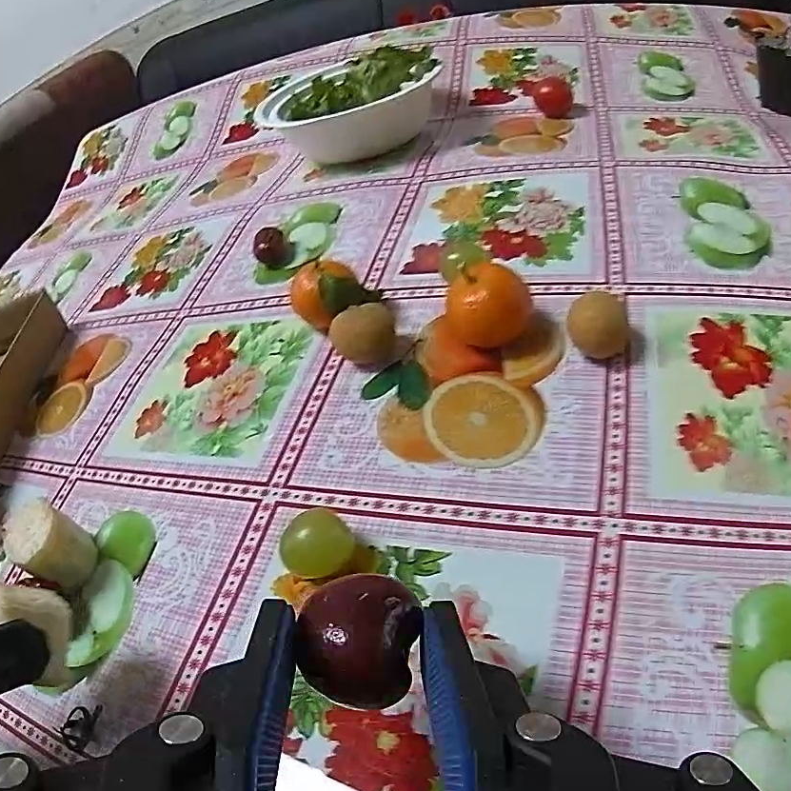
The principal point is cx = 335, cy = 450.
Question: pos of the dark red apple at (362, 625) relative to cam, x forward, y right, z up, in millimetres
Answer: (117, 2, -32)

